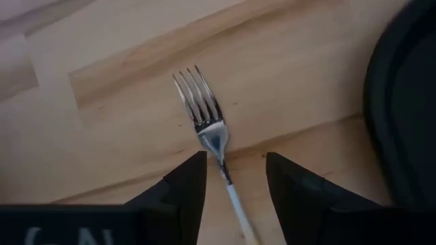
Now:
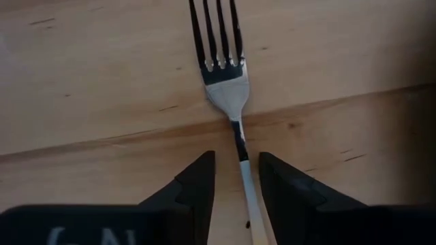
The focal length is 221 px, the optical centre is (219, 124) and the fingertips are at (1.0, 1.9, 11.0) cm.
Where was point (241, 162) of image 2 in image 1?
[228, 187]
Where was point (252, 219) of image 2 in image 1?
[244, 230]
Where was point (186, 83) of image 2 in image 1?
[185, 134]
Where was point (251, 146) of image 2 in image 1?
[234, 175]
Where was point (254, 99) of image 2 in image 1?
[234, 139]
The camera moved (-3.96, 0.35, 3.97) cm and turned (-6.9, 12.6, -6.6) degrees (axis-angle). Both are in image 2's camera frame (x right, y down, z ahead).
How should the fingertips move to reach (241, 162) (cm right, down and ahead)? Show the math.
In image 1: (228, 187)
Lens distortion: small
Without the rotation = (228, 187) rotated by (6.9, -12.6, 6.6) degrees = (174, 158)
Disparity in x = 174 − 241 = -67 px
Pixels from centre = 174 − 219 = -45 px
Depth = (focal length × move right − pixels from centre × move ahead) ÷ disparity = (221 × (-3.96) − (-45) × 3.97) ÷ (-67) = (-875.16 − (-178.65)) ÷ (-67) = -696.51 ÷ (-67) = 10.4 cm
Right of the camera = (x − centre x) × depth ÷ focal length = (241 − 219) × 10.4 ÷ 221 = 1.0 cm
Down from the camera = (y − centre y) × depth ÷ focal length = (162 − 124) × 10.4 ÷ 221 = 1.8 cm
Offset = (right, down, depth) − fingertips = (1.0, 1.8, 10.4) − (1.0, 1.9, 11.0) = (0.0, -0.1, -0.6) cm
Would closing now pinch that exact spot? yes
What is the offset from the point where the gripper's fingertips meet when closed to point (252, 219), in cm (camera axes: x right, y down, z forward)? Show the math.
In image 1: (244, 230)
Lens distortion: small
Without the rotation = (244, 230) rotated by (6.9, -12.6, 6.6) degrees = (185, 199)
Disparity in x = 185 − 252 = -67 px
Pixels from centre = 185 − 219 = -34 px
Depth = (focal length × move right − pixels from centre × move ahead) ÷ disparity = (221 × (-3.96) − (-34) × 3.97) ÷ (-67) = (-875.16 − (-134.98)) ÷ (-67) = -740.18 ÷ (-67) = 11.0 cm
Right of the camera = (x − centre x) × depth ÷ focal length = (252 − 219) × 11.0 ÷ 221 = 1.6 cm
Down from the camera = (y − centre y) × depth ÷ focal length = (219 − 124) × 11.0 ÷ 221 = 4.7 cm
Offset = (right, down, depth) − fingertips = (1.6, 4.7, 11.0) − (1.0, 1.9, 11.0) = (0.6, 2.8, 0.0) cm
Would closing now pinch that exact spot? no
